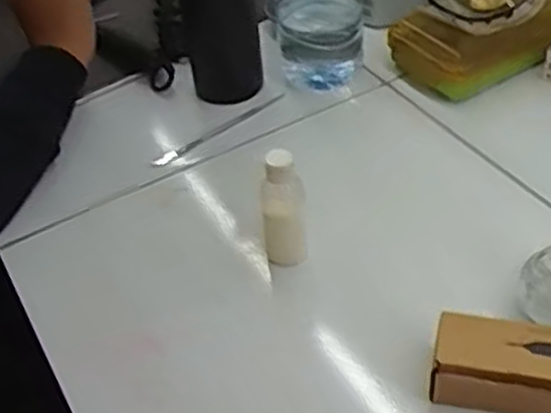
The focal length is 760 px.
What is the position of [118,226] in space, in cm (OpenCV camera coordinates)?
(-13.5, 1.7, 65.4)

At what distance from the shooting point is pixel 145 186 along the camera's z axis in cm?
67.3

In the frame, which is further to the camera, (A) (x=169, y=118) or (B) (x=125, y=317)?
(A) (x=169, y=118)

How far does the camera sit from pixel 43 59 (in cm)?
72.0

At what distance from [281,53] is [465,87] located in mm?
196

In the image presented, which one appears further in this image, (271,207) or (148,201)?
(148,201)

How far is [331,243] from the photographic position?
66.5 cm

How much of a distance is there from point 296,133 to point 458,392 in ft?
1.08

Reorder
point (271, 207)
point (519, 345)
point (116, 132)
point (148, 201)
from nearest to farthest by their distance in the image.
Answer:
1. point (519, 345)
2. point (271, 207)
3. point (148, 201)
4. point (116, 132)

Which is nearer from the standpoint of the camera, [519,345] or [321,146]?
[519,345]

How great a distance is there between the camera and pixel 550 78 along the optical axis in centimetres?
70.5

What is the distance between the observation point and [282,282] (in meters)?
0.67

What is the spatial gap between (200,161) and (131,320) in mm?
159

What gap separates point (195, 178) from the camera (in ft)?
2.31

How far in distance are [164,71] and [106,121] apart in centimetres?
8.1

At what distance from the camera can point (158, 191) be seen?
0.66 meters

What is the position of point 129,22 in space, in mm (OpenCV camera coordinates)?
(-172, -216, 892)

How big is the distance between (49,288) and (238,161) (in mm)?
203

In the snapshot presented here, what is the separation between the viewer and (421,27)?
0.74 metres

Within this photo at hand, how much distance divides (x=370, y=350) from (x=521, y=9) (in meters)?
0.34

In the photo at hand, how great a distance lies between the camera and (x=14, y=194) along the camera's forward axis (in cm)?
67.0

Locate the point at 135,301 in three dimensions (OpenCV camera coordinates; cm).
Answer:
(-12.2, 8.3, 66.4)

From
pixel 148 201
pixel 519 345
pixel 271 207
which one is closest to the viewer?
pixel 519 345
